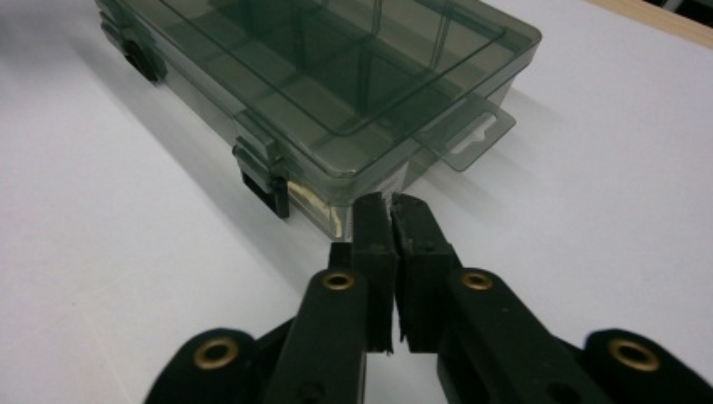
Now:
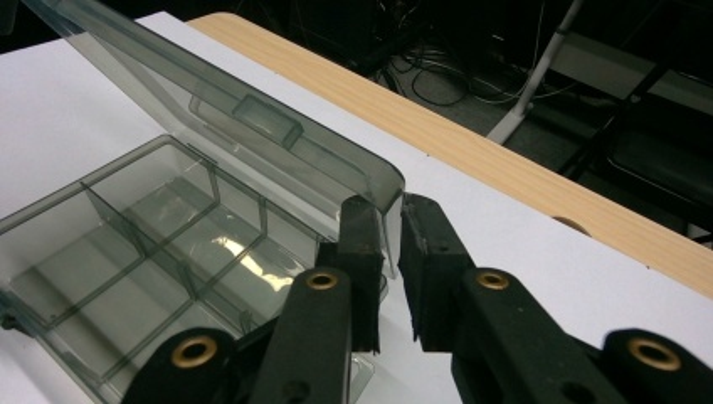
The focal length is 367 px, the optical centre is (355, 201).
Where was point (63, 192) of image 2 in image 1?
out of view
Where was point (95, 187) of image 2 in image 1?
out of view
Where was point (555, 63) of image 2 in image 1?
out of view
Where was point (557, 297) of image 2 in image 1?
out of view
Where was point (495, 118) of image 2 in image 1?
hidden
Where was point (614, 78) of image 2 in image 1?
out of view
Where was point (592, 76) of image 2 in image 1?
out of view
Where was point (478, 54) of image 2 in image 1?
out of view
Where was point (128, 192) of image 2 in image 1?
out of view
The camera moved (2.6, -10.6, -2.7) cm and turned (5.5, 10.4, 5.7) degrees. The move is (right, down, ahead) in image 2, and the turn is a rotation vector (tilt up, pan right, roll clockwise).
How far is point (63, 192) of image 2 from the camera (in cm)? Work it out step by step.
Match in image 1: out of view, so can't triangulate
Depth by eye ≈ 22.4 cm
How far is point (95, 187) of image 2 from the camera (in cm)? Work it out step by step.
Match in image 1: out of view, so can't triangulate
Depth by eye ≈ 23.7 cm
